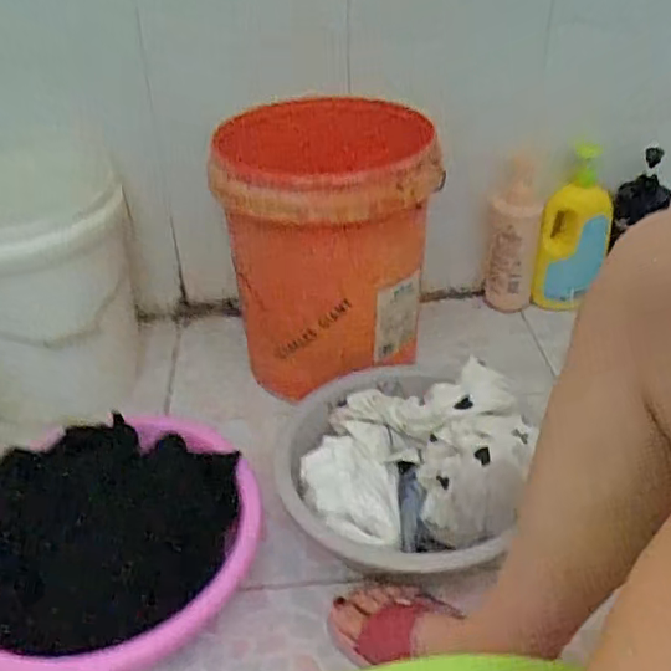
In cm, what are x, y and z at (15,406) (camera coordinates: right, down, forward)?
(-44.2, 9.9, 98.7)

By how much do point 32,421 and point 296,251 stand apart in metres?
0.46

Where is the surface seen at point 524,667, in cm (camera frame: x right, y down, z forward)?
(13.6, 23.8, 51.2)

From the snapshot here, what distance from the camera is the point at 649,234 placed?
123.2 cm

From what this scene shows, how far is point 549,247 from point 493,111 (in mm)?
265

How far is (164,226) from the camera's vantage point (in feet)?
3.45

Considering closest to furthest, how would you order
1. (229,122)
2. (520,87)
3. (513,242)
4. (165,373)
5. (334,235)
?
(229,122) < (334,235) < (520,87) < (165,373) < (513,242)

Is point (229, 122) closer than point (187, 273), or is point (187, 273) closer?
point (229, 122)

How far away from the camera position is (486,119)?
1.01 metres

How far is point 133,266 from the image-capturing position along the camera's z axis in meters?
1.13

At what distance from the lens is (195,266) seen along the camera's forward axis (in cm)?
114.8

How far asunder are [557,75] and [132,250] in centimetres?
69.5

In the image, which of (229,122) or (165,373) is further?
(165,373)

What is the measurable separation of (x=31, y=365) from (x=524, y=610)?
2.266ft

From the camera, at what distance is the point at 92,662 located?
24.58 inches

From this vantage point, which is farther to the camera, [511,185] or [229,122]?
[511,185]

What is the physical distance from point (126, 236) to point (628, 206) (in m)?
0.81

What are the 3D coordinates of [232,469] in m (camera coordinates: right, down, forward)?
(-0.114, 0.149, 0.796)

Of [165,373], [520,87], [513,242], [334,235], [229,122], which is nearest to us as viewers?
[229,122]

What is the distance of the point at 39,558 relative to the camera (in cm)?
74.5

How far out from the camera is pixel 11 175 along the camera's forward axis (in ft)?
3.27

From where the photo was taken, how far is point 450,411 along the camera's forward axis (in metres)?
0.81

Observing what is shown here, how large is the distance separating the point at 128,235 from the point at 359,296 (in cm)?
35.6
